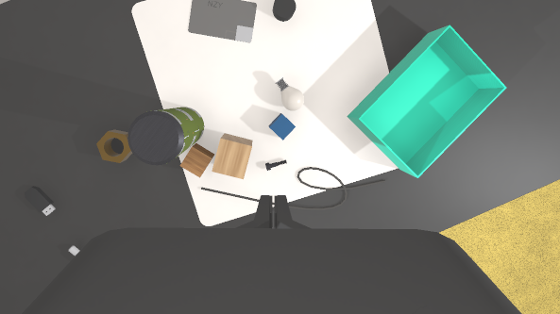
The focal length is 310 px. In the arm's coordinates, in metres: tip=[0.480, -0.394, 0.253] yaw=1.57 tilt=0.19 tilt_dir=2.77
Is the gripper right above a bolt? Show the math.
Bolt: at (275, 164)
Where the gripper would land: (259, 134)
Error right in the picture ≈ 0.021 m
Error up in the picture ≈ -0.041 m
Picture right, in the arm's axes = (cos(yaw), sin(yaw)) = (cos(1.57), sin(1.57)) = (0.001, 1.000)
Picture up, in the arm's axes = (-sin(yaw), cos(yaw)) = (-1.000, 0.001)
Move = error right × picture right + error up × picture up = 0.021 × (0.001, 1.000) + (-0.041) × (-1.000, 0.001) = (0.041, 0.021) m
Goal = tip + move = (0.480, -0.394) + (0.041, 0.021) = (0.521, -0.373) m
Distance to move = √(0.041² + 0.021²) = 0.046 m
Lined up (within 0.02 m)? 0.046 ≥ 0.02, so no
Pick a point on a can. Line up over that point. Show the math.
Can: at (164, 134)
Where the gripper would land: (259, 134)
Error right in the picture ≈ -0.093 m
Error up in the picture ≈ 0.017 m
Picture right, in the arm's axes = (cos(yaw), sin(yaw)) = (cos(1.57), sin(1.57)) = (0.001, 1.000)
Picture up, in the arm's axes = (-sin(yaw), cos(yaw)) = (-1.000, 0.001)
Move = error right × picture right + error up × picture up = -0.093 × (0.001, 1.000) + 0.017 × (-1.000, 0.001) = (-0.017, -0.093) m
Goal = tip + move = (0.480, -0.394) + (-0.017, -0.093) = (0.463, -0.487) m
Distance to move = √((-0.017)² + (-0.093)²) = 0.095 m
Lined up to begin with (within 0.02 m)? 0.095 ≥ 0.02, so no
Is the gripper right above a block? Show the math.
Block: at (281, 126)
Where the gripper would land: (259, 134)
Error right in the picture ≈ 0.028 m
Error up in the picture ≈ 0.014 m
Picture right, in the arm's axes = (cos(yaw), sin(yaw)) = (cos(1.57), sin(1.57)) = (0.001, 1.000)
Picture up, in the arm's axes = (-sin(yaw), cos(yaw)) = (-1.000, 0.001)
Move = error right × picture right + error up × picture up = 0.028 × (0.001, 1.000) + 0.014 × (-1.000, 0.001) = (-0.014, 0.028) m
Goal = tip + move = (0.480, -0.394) + (-0.014, 0.028) = (0.466, -0.366) m
Distance to move = √((-0.014)² + 0.028²) = 0.031 m
Lined up (within 0.02 m)? 0.031 ≥ 0.02, so no
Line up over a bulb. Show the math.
Bulb: at (290, 96)
Where the gripper would land: (259, 134)
Error right in the picture ≈ 0.039 m
Error up in the picture ≈ 0.054 m
Picture right, in the arm's axes = (cos(yaw), sin(yaw)) = (cos(1.57), sin(1.57)) = (0.001, 1.000)
Picture up, in the arm's axes = (-sin(yaw), cos(yaw)) = (-1.000, 0.001)
Move = error right × picture right + error up × picture up = 0.039 × (0.001, 1.000) + 0.054 × (-1.000, 0.001) = (-0.054, 0.039) m
Goal = tip + move = (0.480, -0.394) + (-0.054, 0.039) = (0.426, -0.355) m
Distance to move = √((-0.054)² + 0.039²) = 0.067 m
Lined up to begin with (within 0.02 m)? 0.067 ≥ 0.02, so no
